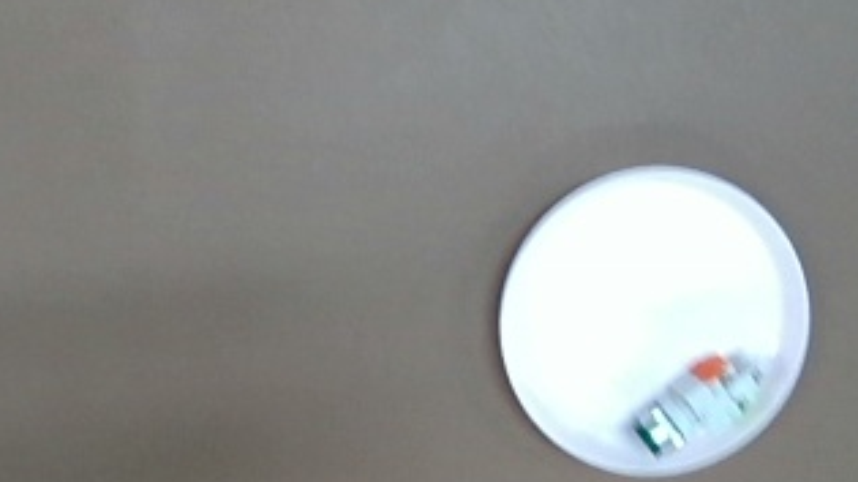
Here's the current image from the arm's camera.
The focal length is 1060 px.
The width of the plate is 19 centimeters.
